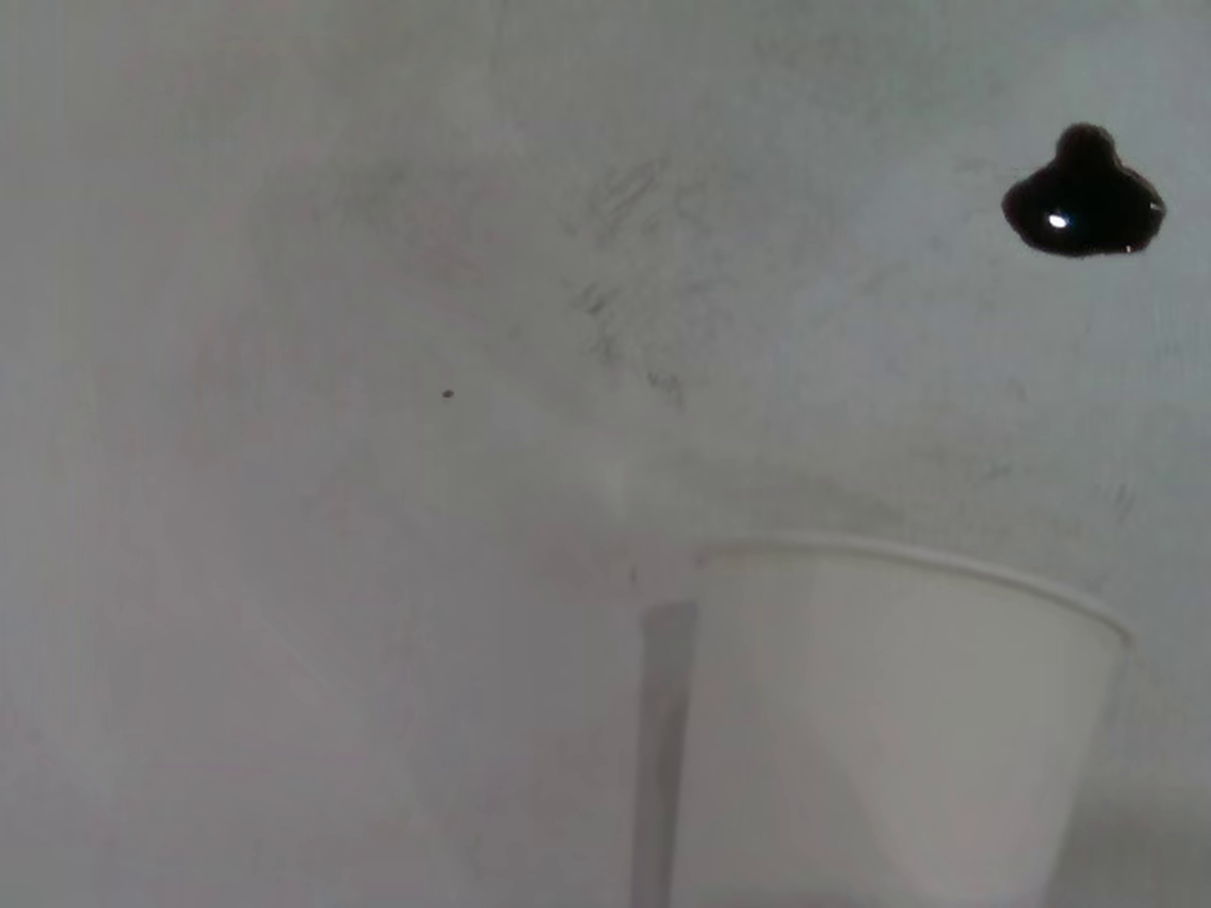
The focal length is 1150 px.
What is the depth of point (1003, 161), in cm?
29.4
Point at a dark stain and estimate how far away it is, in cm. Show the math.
Location: (1087, 207)
Edges: (1046, 167), (1131, 253)
Size in the image = √((1131 - 1046)² + (253 - 167)²) = 121 px
Actual size ≈ 3.0 cm
Depth = focal length × actual size / size in the image = 1150 × 3.0 / 121 = 28.5 cm
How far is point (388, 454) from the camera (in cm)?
29.4
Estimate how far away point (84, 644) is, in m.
0.290
